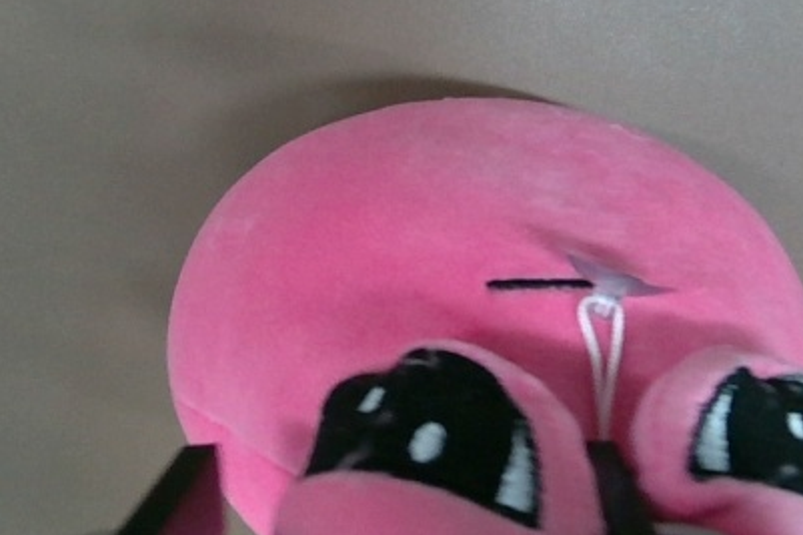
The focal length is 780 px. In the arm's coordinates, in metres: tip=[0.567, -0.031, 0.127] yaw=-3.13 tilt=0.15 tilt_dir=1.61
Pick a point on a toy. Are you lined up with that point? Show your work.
Toy: pixel (443, 293)
Going straight down, the gripper lands at: (400, 469)
Error right in the image ≈ 0.009 m
Error up in the image ≈ 0.031 m
Image right, in the arm's axes = (cos(yaw), sin(yaw)) = (cos(-3.13), sin(-3.13)) = (-1.000, -0.012)
Image up, in the arm's axes = (-sin(yaw), cos(yaw)) = (0.012, -1.000)
Move = error right * image right + error up * image up = 0.009 * (-1.000, -0.012) + 0.031 * (0.012, -1.000) = (-0.009, -0.031) m
New position = tip + move = (0.567, -0.031) + (-0.009, -0.031) = (0.558, -0.062) m
Distance to move = sqrt((-0.009)^2 + (-0.031)^2) = 0.032 m
Lined up (within 0.02 m)? 0.032 >= 0.02, so no
